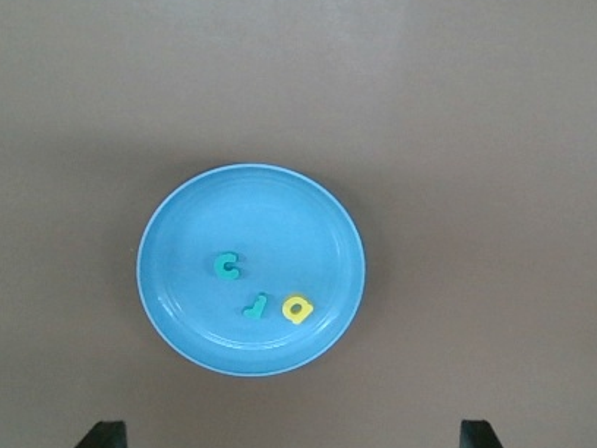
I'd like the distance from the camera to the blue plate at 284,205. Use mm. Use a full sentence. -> In camera coordinates, the blue plate at 284,205 has a depth of 507mm.
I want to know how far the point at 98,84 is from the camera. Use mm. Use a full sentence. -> Looking through the camera, the point at 98,84 is about 473mm away.
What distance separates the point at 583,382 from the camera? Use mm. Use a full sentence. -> The distance between the camera and the point at 583,382 comes out to 579mm.
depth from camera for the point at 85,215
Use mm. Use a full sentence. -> Seen from the camera, the point at 85,215 lies at a depth of 503mm.
